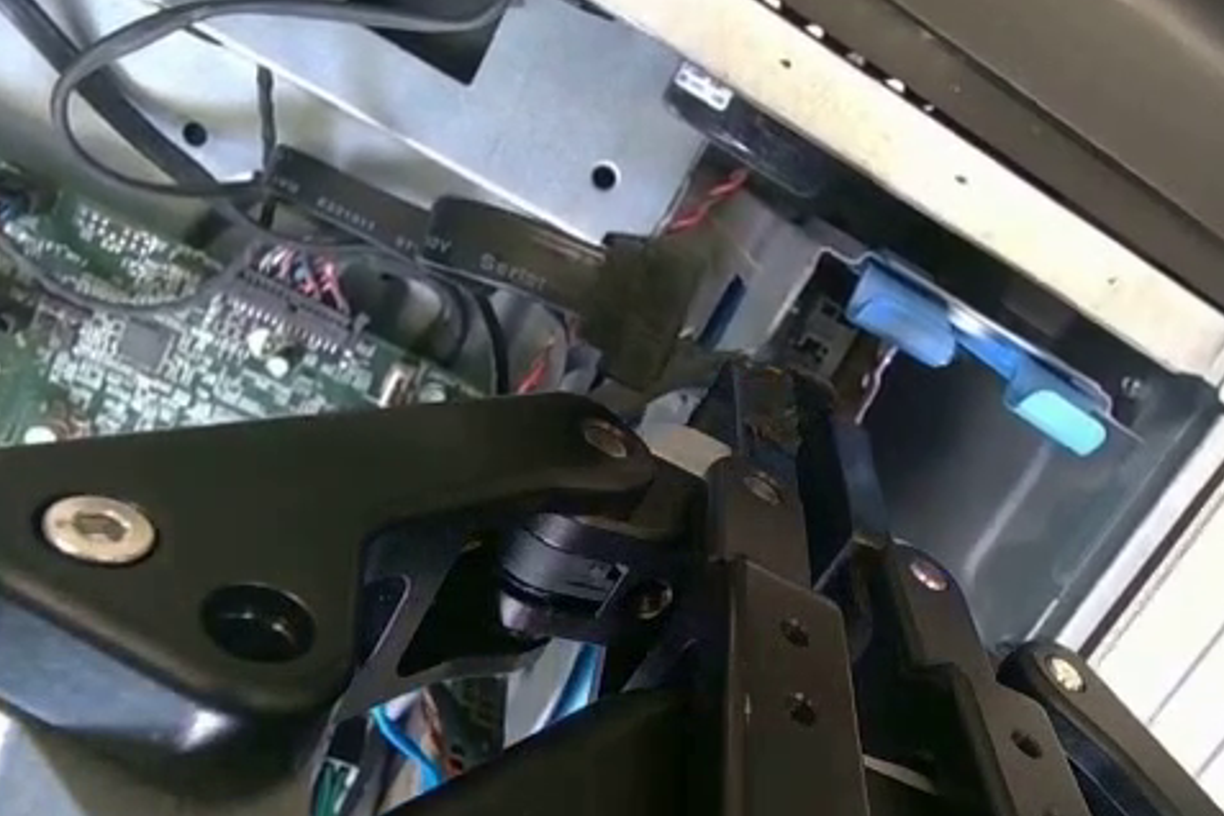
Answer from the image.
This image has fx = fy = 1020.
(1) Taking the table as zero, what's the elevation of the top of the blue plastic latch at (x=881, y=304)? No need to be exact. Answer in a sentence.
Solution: Its top is 156 mm up.
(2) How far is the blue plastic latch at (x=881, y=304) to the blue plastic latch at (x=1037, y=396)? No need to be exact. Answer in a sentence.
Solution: They're about 30 mm apart.
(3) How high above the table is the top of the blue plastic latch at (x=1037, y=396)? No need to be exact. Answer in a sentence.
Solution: It reaches 159 mm.
